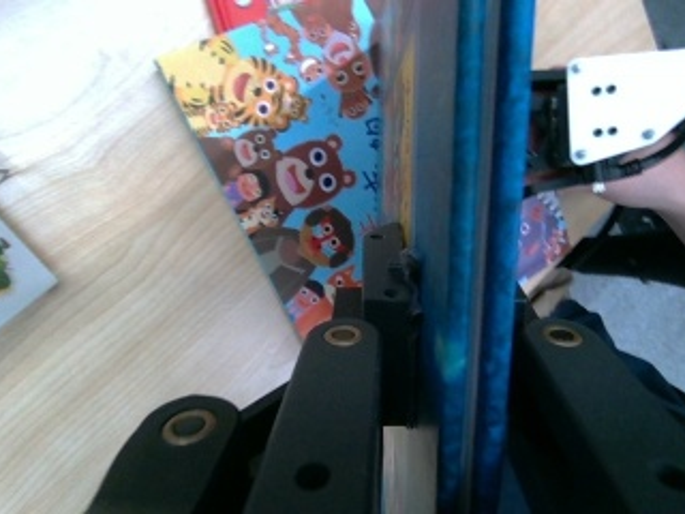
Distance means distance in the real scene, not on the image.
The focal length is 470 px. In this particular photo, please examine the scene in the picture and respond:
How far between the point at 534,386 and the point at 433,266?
25mm

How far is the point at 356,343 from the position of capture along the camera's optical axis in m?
0.076

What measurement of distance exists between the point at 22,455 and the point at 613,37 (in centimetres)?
57.3

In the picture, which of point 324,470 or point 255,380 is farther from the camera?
point 255,380

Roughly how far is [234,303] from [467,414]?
0.282m

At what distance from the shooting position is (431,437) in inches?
2.96

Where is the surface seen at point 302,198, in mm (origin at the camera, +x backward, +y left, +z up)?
(-317, 26, 40)

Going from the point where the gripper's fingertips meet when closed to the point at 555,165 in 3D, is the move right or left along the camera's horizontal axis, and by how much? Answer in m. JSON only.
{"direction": "right", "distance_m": 0.118}

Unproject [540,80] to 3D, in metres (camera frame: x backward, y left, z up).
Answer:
(-0.284, -0.125, 0.112)

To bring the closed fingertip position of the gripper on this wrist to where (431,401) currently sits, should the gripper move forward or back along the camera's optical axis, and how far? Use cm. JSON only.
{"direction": "back", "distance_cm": 3.5}

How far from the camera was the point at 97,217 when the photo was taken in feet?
0.965

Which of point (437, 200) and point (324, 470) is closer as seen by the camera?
point (324, 470)

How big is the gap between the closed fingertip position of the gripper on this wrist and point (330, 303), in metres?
0.230

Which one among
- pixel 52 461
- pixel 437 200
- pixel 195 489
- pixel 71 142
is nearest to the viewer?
pixel 195 489

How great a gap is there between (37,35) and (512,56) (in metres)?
0.300

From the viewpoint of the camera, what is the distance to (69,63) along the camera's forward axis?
276mm

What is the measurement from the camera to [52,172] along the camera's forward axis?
0.925ft

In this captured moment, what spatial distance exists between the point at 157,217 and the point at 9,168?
0.262 ft

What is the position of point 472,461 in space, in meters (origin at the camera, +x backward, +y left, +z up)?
(-0.068, -0.020, -0.031)

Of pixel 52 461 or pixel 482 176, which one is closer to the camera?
pixel 482 176

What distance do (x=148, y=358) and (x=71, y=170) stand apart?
12.8 centimetres

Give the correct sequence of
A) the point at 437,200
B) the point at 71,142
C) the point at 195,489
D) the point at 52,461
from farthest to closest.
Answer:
the point at 52,461
the point at 71,142
the point at 437,200
the point at 195,489

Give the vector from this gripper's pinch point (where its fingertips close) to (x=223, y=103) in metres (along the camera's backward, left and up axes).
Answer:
(-0.178, 0.090, 0.095)

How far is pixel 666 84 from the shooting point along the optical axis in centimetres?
22.1

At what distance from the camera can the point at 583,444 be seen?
5.4cm

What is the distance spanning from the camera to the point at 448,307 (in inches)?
2.61

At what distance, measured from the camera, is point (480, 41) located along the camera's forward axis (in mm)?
59
